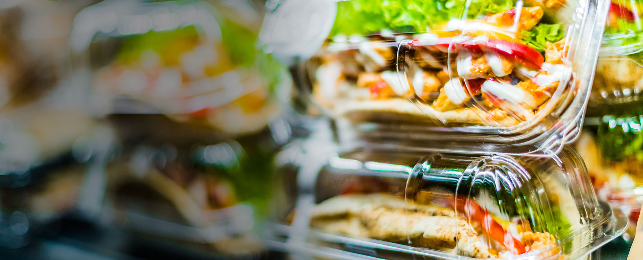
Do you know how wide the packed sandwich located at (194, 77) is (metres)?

0.085 metres

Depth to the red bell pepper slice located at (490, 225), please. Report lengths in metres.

0.222 metres

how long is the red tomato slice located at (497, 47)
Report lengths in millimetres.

62 millimetres

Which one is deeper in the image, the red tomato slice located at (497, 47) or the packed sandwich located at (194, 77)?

the packed sandwich

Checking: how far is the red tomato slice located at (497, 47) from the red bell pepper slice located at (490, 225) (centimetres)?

8.7 centimetres

